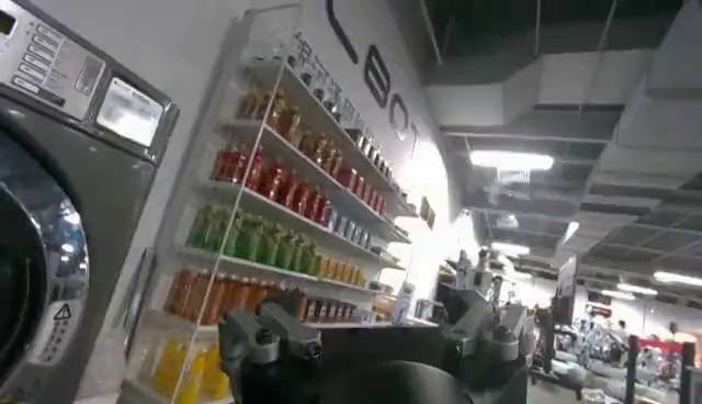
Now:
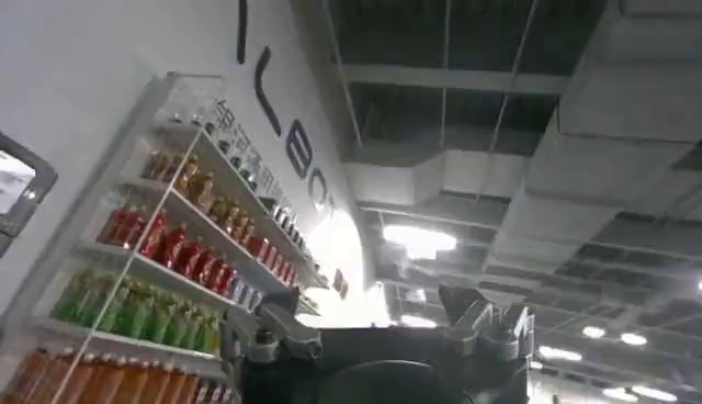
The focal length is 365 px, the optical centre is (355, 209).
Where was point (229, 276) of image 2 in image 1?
[324, 206]
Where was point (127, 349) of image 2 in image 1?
[248, 270]
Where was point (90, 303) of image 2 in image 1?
[214, 232]
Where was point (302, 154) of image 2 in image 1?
[380, 80]
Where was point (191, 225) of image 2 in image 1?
[286, 159]
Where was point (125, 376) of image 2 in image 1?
[249, 291]
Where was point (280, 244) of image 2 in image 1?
[367, 174]
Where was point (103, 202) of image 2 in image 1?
[209, 145]
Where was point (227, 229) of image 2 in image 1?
[318, 162]
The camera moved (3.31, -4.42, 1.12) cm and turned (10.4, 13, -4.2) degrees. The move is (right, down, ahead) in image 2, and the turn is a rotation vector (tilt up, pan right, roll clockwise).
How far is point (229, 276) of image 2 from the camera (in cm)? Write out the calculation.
Match in image 1: (324, 206)
Lens distortion: small
Corrected for the turn = (324, 206) rotated by (-10.4, -13, 4.2) degrees = (234, 269)
Shift in y = 269 - 276 = -7 px, too small to triangulate
Depth: about 237.3 cm
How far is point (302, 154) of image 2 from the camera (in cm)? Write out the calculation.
Match in image 1: (380, 80)
Lens distortion: small
Corrected for the turn = (380, 80) rotated by (-10.4, -13, 4.2) degrees = (304, 149)
Shift in y = 149 - 154 = -5 px, too small to triangulate
Depth: about 391.9 cm
